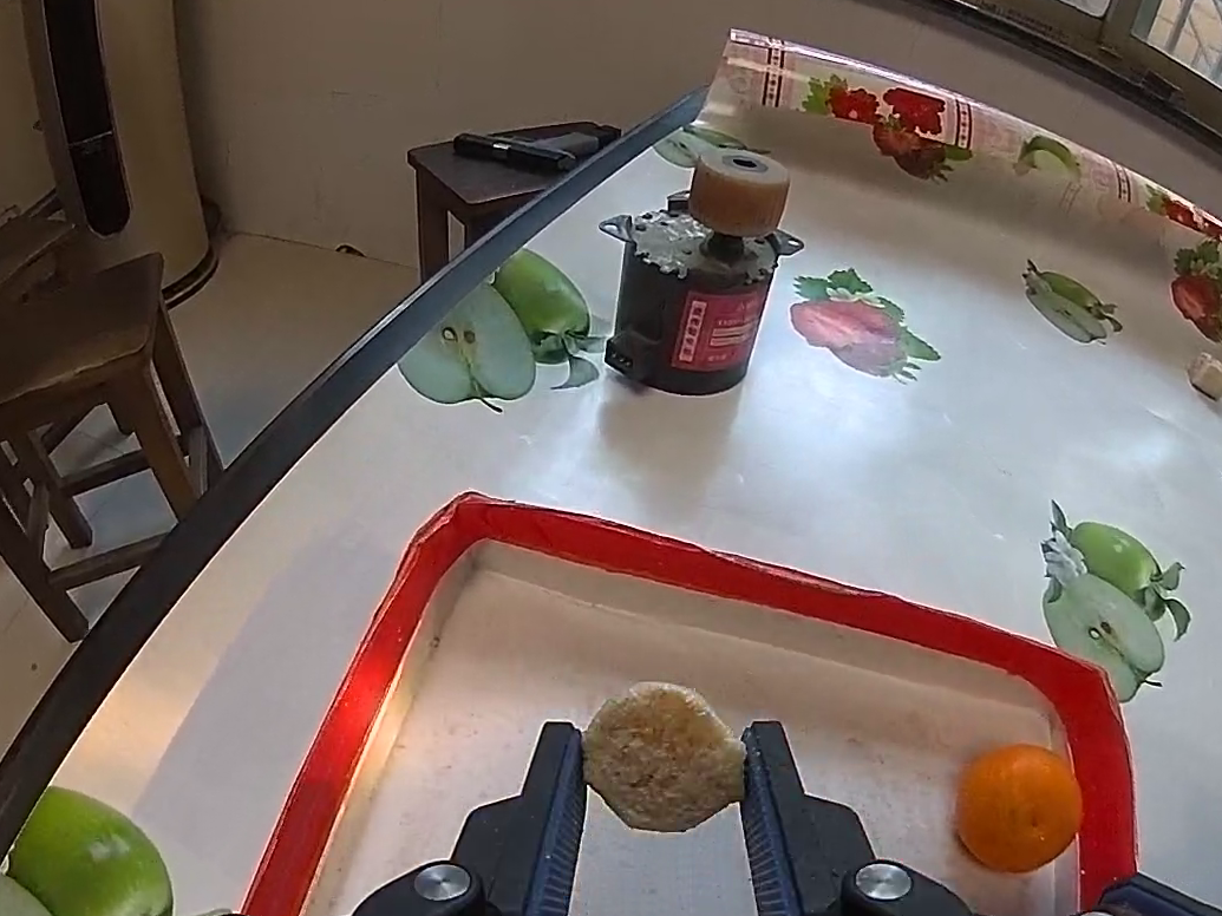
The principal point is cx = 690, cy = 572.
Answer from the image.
Provide the 3D position vector of the beige chunk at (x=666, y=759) in the camera's frame, axes x forward, y right, z down, in inches.

(4.4, 0.0, 1.3)

